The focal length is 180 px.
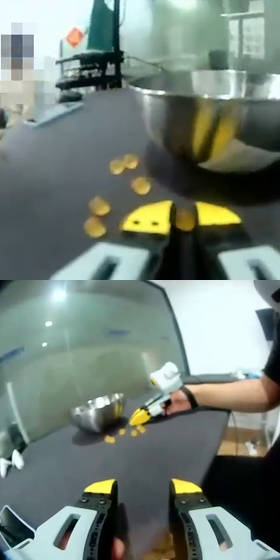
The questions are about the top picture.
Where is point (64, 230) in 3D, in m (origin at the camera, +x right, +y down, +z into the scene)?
(-0.064, 0.072, 0.125)

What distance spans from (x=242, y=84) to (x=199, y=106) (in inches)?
6.63

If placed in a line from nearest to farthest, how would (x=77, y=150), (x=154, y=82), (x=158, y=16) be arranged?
(x=154, y=82) < (x=77, y=150) < (x=158, y=16)

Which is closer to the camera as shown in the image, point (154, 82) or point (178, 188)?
point (178, 188)

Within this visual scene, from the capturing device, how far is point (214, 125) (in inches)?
3.72

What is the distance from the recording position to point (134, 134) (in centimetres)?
28.2

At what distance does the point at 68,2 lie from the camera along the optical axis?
243.2 cm

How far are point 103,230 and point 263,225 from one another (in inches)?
4.58

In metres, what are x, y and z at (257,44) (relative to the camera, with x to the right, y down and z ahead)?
(0.357, -0.298, 0.425)

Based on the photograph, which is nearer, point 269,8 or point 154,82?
point 154,82

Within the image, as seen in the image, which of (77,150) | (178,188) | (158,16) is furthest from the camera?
(158,16)

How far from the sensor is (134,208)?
143 mm

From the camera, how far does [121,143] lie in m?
0.258

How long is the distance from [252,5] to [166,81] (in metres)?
0.487

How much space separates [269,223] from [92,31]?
0.858 m

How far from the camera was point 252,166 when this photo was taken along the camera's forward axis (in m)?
0.114

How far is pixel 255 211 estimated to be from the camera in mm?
114

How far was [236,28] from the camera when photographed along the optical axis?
478 millimetres

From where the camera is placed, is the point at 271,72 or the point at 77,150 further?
the point at 271,72

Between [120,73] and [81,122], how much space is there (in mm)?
615

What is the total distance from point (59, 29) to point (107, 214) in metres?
3.699

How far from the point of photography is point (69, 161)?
0.731ft

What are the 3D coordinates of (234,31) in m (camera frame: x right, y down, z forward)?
(0.313, -0.379, 0.491)
